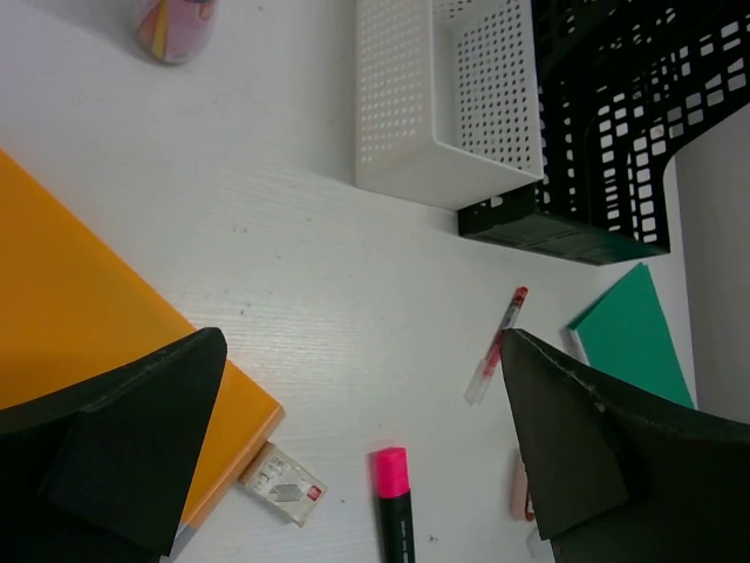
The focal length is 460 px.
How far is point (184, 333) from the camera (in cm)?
28.0
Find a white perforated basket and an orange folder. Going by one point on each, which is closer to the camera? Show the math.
White perforated basket: at (438, 146), depth ≈ 30.9 cm
Orange folder: at (79, 313), depth ≈ 25.2 cm
Compare the depths: 25.2 < 30.9
Answer: orange folder
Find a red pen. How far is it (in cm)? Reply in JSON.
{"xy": [488, 364], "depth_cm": 44.3}
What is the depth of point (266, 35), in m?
0.36
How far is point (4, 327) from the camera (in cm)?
23.4
